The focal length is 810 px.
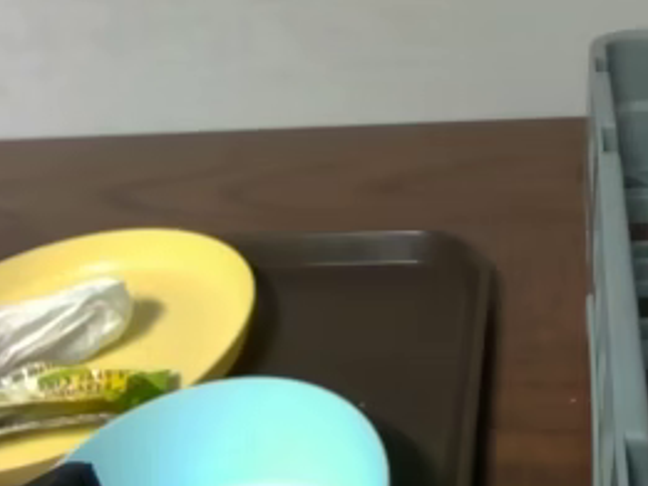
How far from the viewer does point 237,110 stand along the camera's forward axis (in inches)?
25.48

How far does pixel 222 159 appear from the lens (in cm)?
61.3

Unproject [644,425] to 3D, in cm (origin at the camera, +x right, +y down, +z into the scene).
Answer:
(7.7, 4.5, 18.5)

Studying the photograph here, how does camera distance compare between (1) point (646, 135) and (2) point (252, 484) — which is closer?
(2) point (252, 484)

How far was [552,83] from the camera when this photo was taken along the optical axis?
0.564 metres

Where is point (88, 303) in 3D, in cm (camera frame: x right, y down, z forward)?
(-10.7, 2.8, 40.5)

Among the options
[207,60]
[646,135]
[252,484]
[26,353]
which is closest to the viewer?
[252,484]

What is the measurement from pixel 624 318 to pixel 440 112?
1.315 feet

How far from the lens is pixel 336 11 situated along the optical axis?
582 mm

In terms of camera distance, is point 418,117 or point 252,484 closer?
point 252,484

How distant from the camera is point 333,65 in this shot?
23.79 inches

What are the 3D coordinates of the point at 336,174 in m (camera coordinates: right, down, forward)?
(0.011, -0.047, 0.560)

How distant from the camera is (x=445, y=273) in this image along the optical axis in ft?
1.423

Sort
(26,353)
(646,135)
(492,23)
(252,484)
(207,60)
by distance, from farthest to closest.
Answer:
(207,60), (492,23), (646,135), (26,353), (252,484)

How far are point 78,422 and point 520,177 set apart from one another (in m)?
0.296

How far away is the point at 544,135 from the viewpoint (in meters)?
0.561

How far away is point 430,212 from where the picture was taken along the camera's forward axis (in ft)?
1.617

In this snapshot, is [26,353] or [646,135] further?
[646,135]

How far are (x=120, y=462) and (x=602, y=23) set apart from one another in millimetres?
417

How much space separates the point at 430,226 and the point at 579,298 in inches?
4.48

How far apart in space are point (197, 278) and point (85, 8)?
28.4 centimetres

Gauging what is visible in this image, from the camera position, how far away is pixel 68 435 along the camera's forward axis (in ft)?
1.192

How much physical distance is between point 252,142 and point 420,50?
14.7 centimetres
